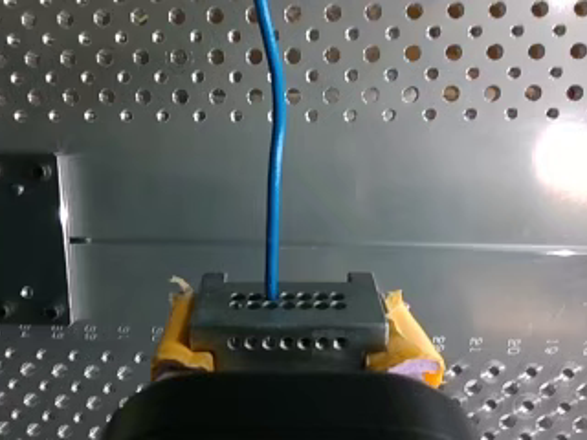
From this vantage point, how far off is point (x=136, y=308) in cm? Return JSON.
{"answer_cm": 31.5}
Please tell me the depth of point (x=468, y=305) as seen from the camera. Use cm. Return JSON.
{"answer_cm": 30.2}
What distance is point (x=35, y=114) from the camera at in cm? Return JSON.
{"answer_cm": 30.0}
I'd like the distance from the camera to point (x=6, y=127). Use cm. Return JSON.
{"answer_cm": 30.2}
